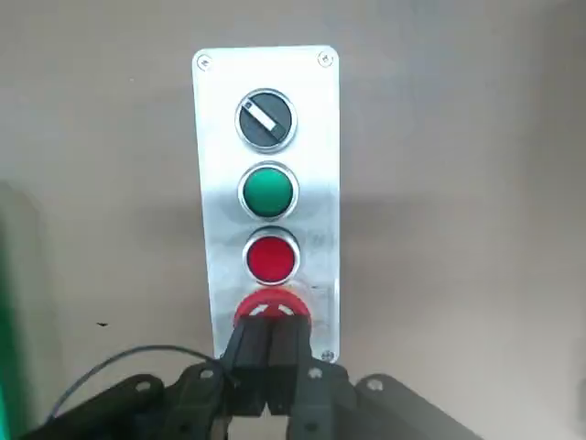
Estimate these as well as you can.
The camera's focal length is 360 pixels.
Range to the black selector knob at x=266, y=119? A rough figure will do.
16cm
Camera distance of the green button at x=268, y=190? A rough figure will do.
17cm
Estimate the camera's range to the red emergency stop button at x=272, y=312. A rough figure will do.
17cm
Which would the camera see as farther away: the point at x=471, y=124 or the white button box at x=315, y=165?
the point at x=471, y=124
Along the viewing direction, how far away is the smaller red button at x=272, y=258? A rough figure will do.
18cm
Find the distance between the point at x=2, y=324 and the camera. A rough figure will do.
27cm
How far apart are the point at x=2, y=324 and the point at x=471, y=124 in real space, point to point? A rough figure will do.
37cm
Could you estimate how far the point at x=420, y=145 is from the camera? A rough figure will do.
24cm
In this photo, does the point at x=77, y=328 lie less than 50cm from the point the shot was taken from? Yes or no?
yes
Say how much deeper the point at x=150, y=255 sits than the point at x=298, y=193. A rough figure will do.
8cm
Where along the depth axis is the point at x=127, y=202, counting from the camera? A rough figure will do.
25cm
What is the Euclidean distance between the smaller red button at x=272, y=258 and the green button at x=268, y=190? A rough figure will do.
3cm
